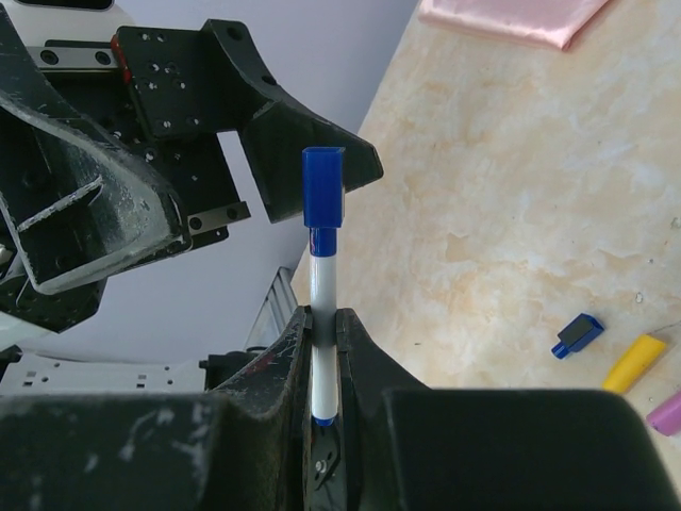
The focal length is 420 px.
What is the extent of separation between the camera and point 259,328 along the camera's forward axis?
2.687 feet

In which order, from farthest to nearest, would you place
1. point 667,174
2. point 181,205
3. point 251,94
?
point 667,174 > point 251,94 > point 181,205

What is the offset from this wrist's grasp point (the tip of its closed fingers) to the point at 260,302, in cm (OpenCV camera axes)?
(-15.5, 6.6, 67.6)

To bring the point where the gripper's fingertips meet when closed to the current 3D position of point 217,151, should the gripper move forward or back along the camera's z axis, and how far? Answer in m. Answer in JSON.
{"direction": "forward", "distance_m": 0.061}

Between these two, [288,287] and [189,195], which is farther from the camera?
[288,287]

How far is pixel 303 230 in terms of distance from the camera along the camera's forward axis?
30.40 inches

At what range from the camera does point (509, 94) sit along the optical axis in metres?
0.38

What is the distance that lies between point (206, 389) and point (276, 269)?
35.2 cm

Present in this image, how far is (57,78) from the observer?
0.552ft

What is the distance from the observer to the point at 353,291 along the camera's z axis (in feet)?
1.78

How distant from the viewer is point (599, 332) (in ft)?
0.84

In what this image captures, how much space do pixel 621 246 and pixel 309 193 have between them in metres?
0.23

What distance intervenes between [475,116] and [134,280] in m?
0.61

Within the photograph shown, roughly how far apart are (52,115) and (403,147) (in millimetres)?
442

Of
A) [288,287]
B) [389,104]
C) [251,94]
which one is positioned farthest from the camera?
[288,287]

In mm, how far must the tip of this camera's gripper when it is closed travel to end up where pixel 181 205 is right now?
68

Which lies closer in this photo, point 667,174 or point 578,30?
point 667,174

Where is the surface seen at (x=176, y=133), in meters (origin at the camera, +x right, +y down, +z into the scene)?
(-0.074, -0.056, 0.186)

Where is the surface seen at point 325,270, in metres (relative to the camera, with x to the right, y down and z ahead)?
(-0.005, 0.004, 0.135)

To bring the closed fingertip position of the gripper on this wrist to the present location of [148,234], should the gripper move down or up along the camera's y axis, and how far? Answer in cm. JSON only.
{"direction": "up", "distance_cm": 2.6}

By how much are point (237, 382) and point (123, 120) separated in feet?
0.51

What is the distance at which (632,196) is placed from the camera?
0.26 m

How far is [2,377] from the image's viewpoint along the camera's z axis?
406mm

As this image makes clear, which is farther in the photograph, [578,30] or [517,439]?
[578,30]

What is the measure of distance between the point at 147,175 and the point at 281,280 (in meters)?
0.68

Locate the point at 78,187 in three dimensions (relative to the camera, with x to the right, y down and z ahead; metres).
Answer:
(-0.083, -0.023, 0.131)

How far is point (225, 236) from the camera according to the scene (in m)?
0.21
